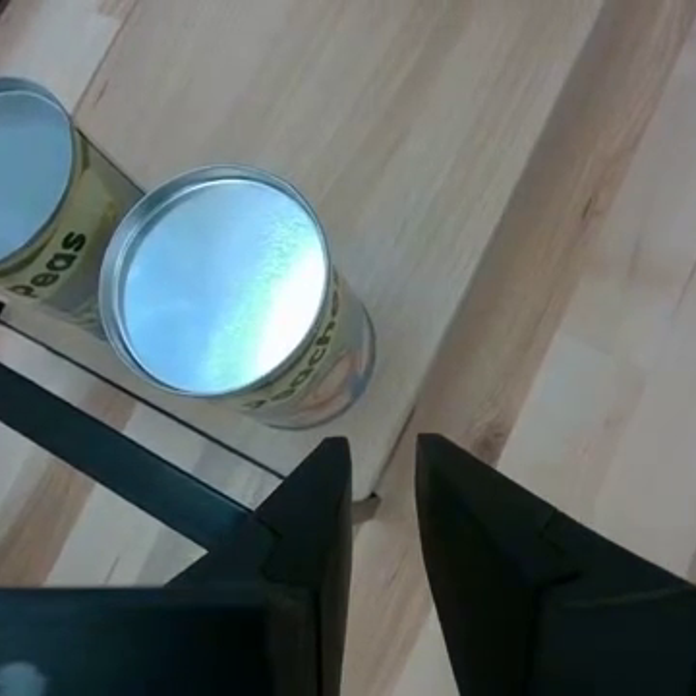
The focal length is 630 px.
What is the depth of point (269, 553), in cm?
6.5
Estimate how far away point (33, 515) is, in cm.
32.6
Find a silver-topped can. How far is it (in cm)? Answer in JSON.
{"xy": [10, 194], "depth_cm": 19.8}
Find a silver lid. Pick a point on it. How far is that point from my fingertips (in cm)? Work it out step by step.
Where the fingertips would meet: at (381, 464), depth ≈ 11.0 cm
Silver lid: at (215, 267), depth ≈ 17.8 cm
Forward = object depth - fingertip depth = 17.8 - 11.0 = 6.8 cm
Right of the fingertips ≈ -4.1 cm
Down from the fingertips ≈ -4.4 cm
Total distance = √(forward² + right² + down²) = √(6.8² + (-4.1)² + (-4.4)²) = 9.1 cm
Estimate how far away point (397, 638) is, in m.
0.278
